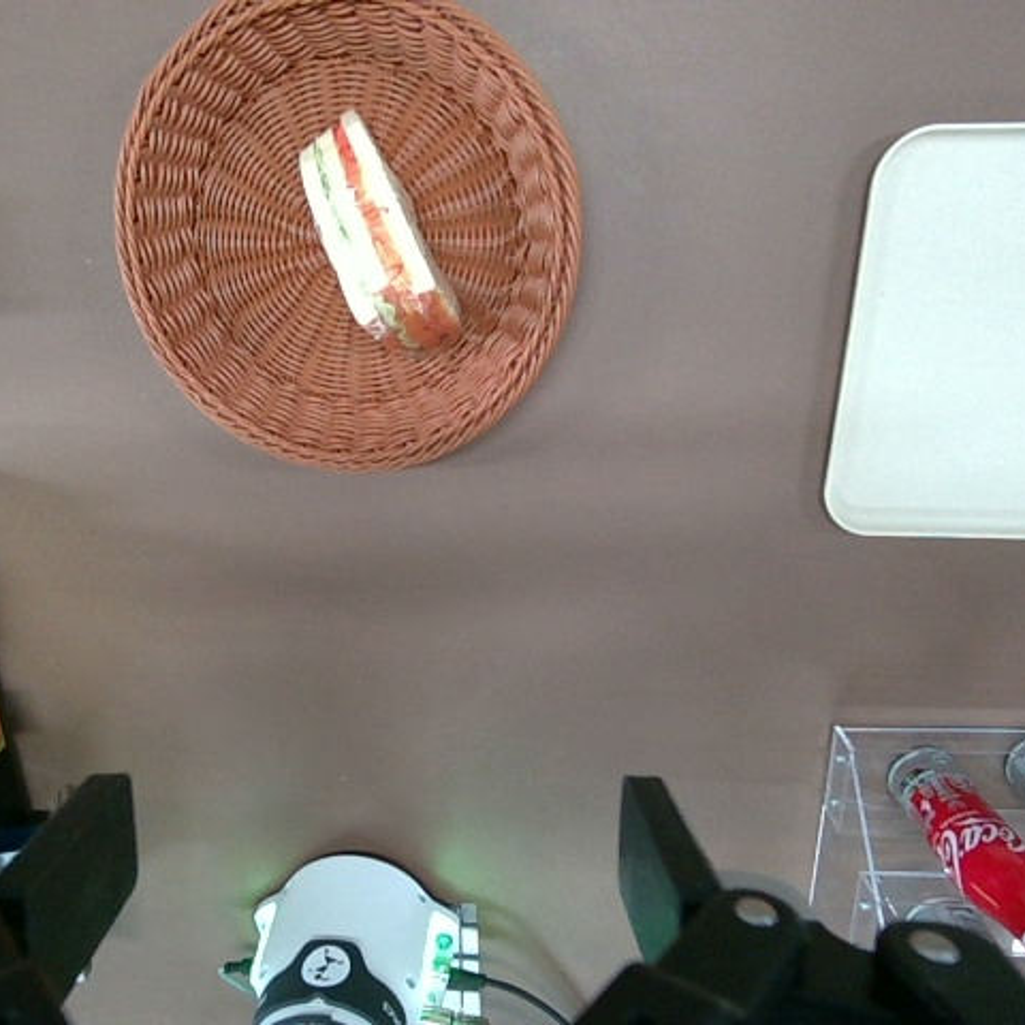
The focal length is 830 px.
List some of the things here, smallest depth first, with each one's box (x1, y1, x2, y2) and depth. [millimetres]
1. wrapped sandwich: [299, 111, 461, 350]; 473 mm
2. round wicker basket: [115, 0, 581, 470]; 570 mm

